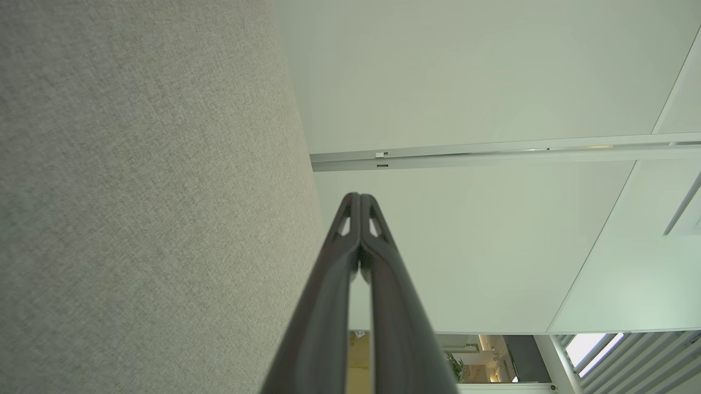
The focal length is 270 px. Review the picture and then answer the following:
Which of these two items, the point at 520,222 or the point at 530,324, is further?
the point at 530,324

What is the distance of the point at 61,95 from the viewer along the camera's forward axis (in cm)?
9.4

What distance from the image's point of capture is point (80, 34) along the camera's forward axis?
0.327 feet

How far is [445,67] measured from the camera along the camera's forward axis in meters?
0.552

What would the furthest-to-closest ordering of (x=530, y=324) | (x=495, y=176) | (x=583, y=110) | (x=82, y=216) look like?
(x=530, y=324)
(x=495, y=176)
(x=583, y=110)
(x=82, y=216)

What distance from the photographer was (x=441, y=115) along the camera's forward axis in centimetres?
62.5

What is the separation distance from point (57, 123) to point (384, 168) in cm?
68.6

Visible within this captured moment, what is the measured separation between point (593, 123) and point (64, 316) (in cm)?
82.9

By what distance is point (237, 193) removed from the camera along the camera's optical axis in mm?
207

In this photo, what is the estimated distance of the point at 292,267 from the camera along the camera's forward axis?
0.998 feet

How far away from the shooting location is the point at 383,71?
0.575m

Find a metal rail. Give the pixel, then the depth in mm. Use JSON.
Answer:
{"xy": [493, 153], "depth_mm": 667}

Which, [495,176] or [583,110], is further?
[495,176]

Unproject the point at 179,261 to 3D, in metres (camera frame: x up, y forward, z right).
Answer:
(-0.041, 0.151, -0.097)

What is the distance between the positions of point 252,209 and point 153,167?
0.098 metres

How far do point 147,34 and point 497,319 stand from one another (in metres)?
1.236

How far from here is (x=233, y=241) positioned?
19.9 cm

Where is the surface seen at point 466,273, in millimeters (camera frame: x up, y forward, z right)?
(-285, 900, 398)
